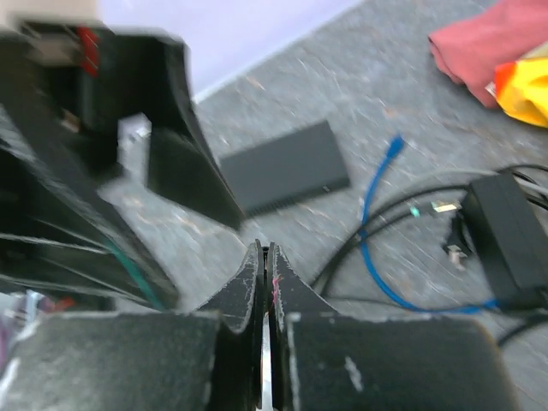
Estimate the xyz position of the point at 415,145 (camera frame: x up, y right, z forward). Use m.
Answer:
(0.075, 0.175, 0.408)

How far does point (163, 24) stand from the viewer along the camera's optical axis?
566mm

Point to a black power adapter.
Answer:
(505, 231)

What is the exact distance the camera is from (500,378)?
0.099 feet

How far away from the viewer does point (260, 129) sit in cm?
51.1

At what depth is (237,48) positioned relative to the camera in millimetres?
644

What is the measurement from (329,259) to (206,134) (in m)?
0.303

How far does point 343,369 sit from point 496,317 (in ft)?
1.091

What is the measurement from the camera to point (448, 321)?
34 millimetres

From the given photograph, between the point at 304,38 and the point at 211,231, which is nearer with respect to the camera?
the point at 211,231

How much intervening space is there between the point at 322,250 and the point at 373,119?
199mm

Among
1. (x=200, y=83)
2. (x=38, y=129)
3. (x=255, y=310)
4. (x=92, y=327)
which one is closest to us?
(x=92, y=327)

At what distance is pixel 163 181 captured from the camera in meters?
0.223

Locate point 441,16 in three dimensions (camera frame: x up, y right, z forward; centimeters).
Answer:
(29.4, 26.2, 51.3)

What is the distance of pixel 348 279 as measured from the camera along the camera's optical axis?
0.350 m

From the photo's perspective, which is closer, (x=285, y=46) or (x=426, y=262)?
(x=426, y=262)

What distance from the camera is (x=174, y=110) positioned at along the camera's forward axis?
0.200 meters

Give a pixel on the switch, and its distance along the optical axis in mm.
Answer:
(287, 167), 423 mm

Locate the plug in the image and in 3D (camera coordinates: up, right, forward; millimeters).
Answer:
[395, 145], at (73, 148, 404)

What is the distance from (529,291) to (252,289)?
0.251 metres

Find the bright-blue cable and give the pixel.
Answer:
(367,256)
